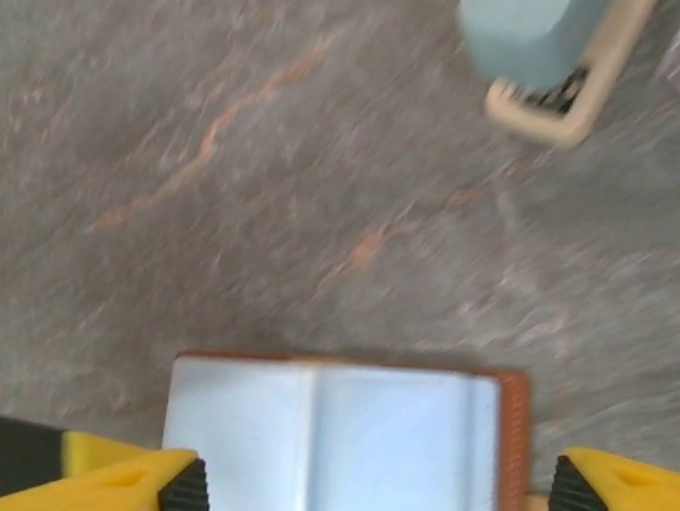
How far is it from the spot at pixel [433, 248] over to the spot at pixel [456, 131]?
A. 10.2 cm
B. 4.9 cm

B

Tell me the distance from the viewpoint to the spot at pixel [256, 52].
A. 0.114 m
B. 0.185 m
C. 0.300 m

C

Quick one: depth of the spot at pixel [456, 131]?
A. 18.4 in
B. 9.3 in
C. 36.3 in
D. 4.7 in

B

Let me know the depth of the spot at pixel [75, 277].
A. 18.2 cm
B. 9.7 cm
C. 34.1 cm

C

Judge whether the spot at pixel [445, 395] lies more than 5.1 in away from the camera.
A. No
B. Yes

B

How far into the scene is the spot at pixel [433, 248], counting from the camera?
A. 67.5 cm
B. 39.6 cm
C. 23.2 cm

C

